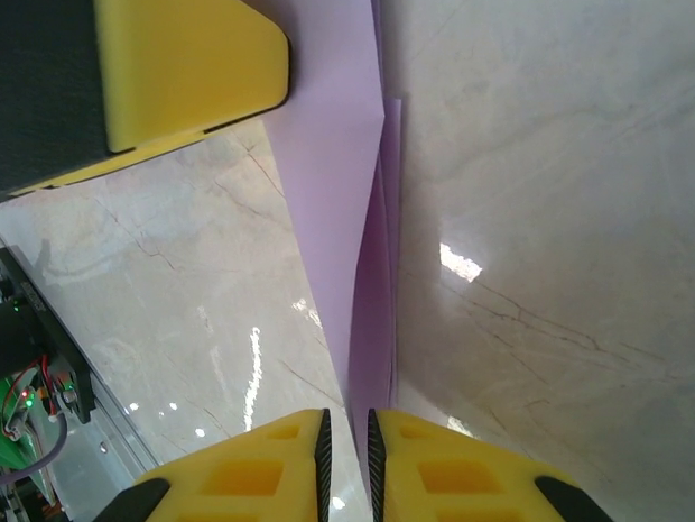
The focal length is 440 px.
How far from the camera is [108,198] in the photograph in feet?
0.662

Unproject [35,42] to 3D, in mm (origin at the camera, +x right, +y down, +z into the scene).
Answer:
(-45, -31, 62)

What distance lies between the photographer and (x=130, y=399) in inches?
10.71

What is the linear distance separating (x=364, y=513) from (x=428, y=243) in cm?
9.1

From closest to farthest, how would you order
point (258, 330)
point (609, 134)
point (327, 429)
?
point (609, 134) < point (327, 429) < point (258, 330)

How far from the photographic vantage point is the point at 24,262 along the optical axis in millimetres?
391

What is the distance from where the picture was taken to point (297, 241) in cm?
11.7

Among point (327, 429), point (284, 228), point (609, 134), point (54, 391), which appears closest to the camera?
point (609, 134)

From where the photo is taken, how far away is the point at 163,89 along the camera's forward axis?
0.240 feet

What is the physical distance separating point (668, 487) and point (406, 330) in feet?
0.172

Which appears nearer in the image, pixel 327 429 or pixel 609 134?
pixel 609 134

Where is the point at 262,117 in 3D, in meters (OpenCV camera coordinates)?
(-0.021, -0.036, 0.111)

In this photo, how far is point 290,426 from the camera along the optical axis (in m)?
0.081

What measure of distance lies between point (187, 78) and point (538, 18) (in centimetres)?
5.7

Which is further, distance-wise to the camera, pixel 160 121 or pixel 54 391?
pixel 54 391

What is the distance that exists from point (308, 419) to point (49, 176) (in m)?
0.061

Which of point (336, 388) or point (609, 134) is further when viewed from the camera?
point (336, 388)

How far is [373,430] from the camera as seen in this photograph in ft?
0.275

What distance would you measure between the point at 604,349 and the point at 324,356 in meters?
0.072

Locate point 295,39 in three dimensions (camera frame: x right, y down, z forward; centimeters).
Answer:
(-1.1, -4.8, 9.7)

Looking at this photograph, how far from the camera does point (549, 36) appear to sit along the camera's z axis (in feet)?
0.211

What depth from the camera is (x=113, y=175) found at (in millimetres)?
190

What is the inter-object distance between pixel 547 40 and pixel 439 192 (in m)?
0.030
